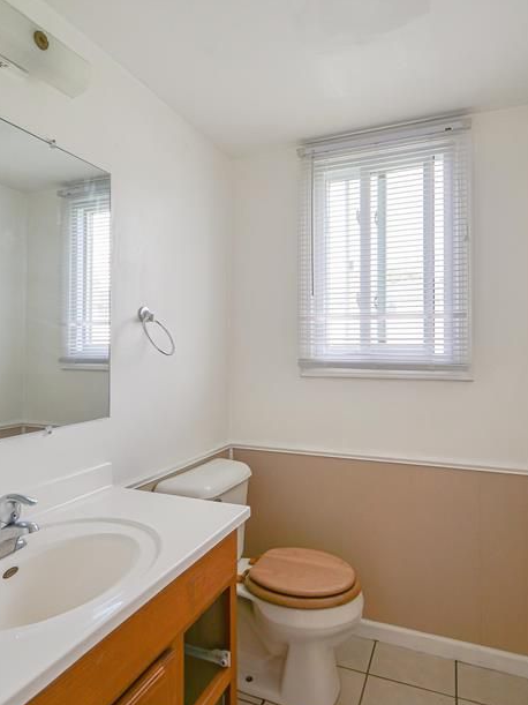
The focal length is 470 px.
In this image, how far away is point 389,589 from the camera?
2164 mm

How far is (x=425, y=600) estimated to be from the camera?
2.11 metres

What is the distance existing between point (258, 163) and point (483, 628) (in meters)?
2.39

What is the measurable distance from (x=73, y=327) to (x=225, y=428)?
3.78ft

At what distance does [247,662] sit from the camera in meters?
1.95

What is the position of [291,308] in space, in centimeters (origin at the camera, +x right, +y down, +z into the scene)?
(13, -22, 237)

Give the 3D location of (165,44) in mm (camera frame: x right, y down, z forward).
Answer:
(-332, -1034, 1553)

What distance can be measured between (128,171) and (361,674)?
220 centimetres

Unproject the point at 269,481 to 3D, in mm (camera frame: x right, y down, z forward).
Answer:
(24, 650, 2378)

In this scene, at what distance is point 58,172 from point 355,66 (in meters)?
1.12

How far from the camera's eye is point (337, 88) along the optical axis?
184 centimetres

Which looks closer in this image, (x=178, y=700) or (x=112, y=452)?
(x=178, y=700)

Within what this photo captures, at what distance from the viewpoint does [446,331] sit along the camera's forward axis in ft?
6.80

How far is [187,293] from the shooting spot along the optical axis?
2089 mm

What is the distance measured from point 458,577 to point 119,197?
2.07 meters

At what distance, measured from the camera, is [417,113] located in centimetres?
206

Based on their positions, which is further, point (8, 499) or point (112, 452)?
point (112, 452)

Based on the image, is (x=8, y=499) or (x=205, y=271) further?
(x=205, y=271)

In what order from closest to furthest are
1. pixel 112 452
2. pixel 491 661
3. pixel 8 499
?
1. pixel 8 499
2. pixel 112 452
3. pixel 491 661

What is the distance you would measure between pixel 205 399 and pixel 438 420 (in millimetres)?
1066

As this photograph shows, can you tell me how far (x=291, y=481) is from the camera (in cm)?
233

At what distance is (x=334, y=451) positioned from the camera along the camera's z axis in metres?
2.27

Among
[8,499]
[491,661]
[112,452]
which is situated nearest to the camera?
[8,499]
